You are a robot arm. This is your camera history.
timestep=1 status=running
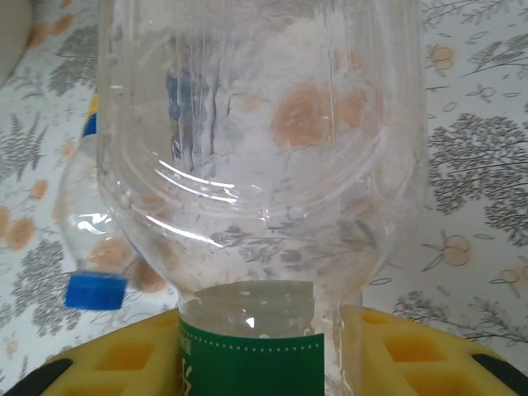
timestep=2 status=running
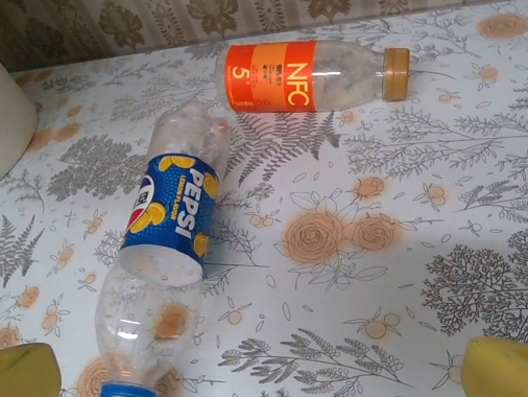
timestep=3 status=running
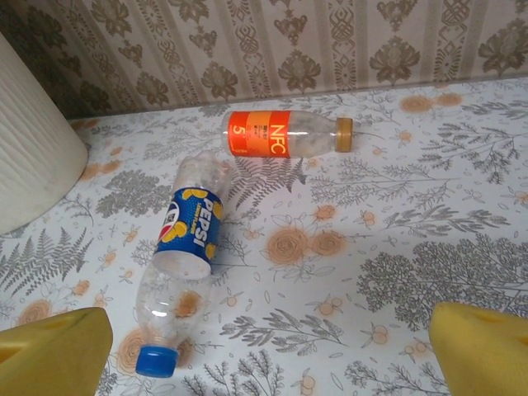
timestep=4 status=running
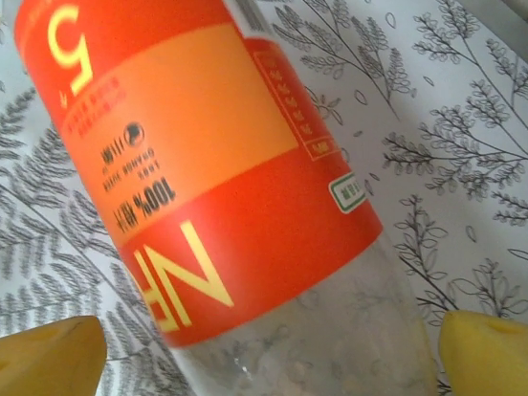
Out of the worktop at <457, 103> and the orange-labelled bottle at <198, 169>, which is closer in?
the orange-labelled bottle
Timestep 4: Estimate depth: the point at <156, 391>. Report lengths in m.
0.11 m
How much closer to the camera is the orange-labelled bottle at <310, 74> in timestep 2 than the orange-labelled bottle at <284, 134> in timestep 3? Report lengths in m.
0.05 m
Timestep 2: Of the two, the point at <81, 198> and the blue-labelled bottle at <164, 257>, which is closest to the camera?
the blue-labelled bottle at <164, 257>
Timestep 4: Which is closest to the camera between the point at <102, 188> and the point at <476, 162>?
the point at <102, 188>
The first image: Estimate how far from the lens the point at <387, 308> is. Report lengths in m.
0.16 m
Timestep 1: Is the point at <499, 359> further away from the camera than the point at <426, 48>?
no
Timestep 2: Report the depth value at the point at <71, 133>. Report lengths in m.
0.46 m
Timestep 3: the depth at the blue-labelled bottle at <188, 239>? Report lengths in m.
0.30 m
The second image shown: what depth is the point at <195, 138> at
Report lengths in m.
0.31 m
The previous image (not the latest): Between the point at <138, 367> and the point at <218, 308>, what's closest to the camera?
the point at <138, 367>
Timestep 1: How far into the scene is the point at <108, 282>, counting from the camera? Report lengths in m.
0.17 m
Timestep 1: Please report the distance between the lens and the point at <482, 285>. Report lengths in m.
0.15 m
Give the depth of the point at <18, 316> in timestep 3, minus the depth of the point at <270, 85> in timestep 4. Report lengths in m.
0.28 m
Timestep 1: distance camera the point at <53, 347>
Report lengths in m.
0.22 m
